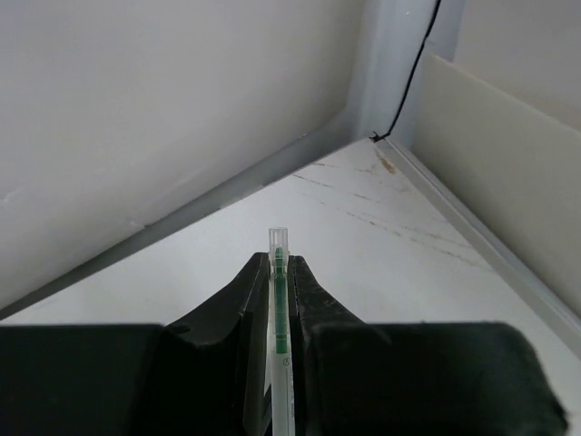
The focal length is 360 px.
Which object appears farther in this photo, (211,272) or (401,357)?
(211,272)

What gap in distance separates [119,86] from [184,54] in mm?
69

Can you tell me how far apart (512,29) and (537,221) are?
20.7 centimetres

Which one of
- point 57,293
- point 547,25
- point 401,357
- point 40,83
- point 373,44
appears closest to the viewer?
point 401,357

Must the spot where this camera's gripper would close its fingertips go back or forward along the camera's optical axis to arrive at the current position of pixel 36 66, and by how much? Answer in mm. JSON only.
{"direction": "forward", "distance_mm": 122}

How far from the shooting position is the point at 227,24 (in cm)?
35.0

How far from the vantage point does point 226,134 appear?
0.464m

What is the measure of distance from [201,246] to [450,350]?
1.371 ft

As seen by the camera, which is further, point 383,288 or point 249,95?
point 249,95

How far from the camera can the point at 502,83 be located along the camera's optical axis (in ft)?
1.240

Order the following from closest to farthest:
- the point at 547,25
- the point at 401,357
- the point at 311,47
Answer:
the point at 401,357 → the point at 547,25 → the point at 311,47

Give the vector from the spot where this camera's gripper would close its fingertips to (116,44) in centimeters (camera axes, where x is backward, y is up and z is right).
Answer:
(-14.7, 16.7, -14.3)

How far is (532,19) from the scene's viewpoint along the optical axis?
320 millimetres

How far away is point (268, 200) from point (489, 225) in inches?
11.84

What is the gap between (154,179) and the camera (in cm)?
44.0

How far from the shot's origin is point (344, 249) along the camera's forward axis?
0.430 m

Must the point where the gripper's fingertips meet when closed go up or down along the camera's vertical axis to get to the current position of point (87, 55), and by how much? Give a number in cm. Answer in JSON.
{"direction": "up", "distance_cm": 15.4}

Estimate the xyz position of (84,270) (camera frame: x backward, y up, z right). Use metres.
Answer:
(-0.464, -0.062, -0.274)

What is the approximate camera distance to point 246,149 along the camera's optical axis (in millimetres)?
512

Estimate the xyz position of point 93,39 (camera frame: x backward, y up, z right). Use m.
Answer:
(-0.283, 0.148, -0.161)

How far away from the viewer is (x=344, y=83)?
54.6 cm

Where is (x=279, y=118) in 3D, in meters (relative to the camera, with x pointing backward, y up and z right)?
(-0.510, 0.150, -0.020)

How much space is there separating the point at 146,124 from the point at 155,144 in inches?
1.23

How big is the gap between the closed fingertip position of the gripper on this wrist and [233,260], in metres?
0.281

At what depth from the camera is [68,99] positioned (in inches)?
11.98

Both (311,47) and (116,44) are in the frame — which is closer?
(116,44)

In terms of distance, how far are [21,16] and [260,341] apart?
0.961 feet
